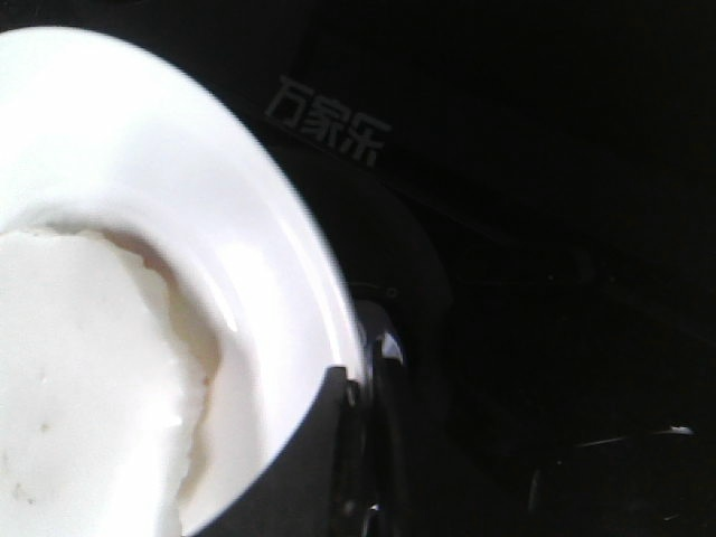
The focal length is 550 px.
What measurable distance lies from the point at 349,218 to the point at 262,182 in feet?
0.197

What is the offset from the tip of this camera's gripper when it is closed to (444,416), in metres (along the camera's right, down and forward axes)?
(0.025, 0.018, 0.055)

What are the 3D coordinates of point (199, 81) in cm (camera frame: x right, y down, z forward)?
(-5.7, -6.4, 20.3)

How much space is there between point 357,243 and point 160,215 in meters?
0.061

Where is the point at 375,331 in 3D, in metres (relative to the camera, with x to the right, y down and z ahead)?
(0.006, 0.021, 0.153)

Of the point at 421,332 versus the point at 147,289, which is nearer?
the point at 147,289

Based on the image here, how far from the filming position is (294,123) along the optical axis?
0.191 metres

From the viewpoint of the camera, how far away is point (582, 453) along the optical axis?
161 millimetres

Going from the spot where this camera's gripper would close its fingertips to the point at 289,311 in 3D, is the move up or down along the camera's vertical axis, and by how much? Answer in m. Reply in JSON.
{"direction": "up", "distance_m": 0.019}

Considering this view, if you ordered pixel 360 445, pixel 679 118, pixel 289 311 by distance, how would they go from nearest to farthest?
pixel 360 445, pixel 289 311, pixel 679 118

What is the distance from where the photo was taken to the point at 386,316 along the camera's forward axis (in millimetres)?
163

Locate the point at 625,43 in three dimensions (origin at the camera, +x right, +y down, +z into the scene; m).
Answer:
(0.079, -0.062, 0.163)

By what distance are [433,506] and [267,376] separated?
7.8cm

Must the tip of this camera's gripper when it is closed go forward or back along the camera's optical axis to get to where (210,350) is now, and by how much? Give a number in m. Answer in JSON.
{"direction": "forward", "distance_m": 0.024}

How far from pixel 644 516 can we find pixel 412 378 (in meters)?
0.074

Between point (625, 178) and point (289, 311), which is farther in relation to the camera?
point (625, 178)

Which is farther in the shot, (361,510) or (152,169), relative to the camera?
(152,169)

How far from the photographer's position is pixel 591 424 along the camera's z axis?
0.525 ft

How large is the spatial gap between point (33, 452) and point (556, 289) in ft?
0.486

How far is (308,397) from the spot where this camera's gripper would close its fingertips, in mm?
18

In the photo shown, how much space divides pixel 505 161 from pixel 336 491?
0.414 feet

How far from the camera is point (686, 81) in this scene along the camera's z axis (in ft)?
0.513

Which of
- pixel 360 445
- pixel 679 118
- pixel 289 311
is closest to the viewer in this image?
pixel 360 445

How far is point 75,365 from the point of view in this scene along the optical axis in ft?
0.452

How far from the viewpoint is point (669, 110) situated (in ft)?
0.517

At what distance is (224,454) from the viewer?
0.137 metres

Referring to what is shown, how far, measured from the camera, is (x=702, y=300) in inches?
6.02
